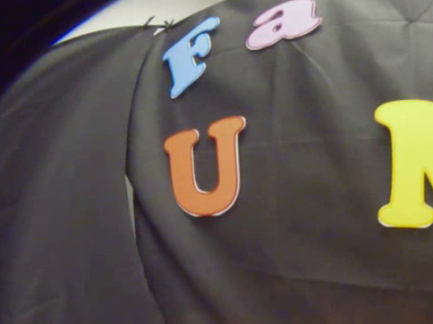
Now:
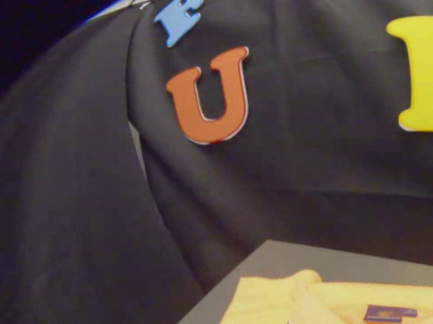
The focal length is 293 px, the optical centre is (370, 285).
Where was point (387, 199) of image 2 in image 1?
[364, 288]
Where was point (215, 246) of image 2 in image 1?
[197, 319]
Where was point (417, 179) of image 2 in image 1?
[391, 271]
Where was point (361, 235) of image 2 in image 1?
[339, 319]
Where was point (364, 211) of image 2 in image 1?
[343, 297]
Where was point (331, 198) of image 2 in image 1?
[313, 284]
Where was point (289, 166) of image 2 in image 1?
[278, 251]
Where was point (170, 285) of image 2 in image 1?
out of view
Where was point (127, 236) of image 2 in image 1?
[118, 293]
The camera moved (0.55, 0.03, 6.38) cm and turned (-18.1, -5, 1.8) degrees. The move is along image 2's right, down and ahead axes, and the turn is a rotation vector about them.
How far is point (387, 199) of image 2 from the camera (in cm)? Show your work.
Match in image 1: (364, 288)
Lens distortion: too large to triangulate
Depth ~ 60.0 cm
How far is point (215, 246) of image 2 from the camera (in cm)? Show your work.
Match in image 1: (197, 319)
Lens distortion: too large to triangulate
Depth ~ 83.2 cm
